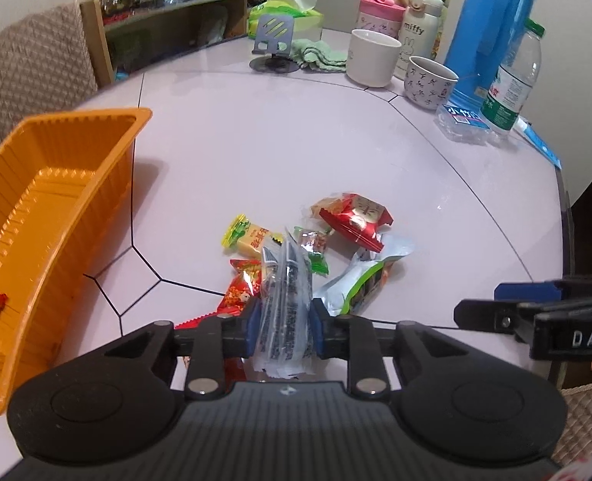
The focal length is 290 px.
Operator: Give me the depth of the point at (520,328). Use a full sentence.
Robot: Measured from the camera, the point at (520,328) is 0.109 m away.
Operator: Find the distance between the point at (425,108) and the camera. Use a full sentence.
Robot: In camera coordinates, the point at (425,108) has a depth of 0.404 m.
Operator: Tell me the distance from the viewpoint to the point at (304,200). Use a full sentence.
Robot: The estimated depth of the point at (304,200) from the camera is 0.261 m.
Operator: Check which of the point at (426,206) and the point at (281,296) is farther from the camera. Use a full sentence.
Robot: For the point at (426,206) versus the point at (281,296), the deeper object is the point at (426,206).
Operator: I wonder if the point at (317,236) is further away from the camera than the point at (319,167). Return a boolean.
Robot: false
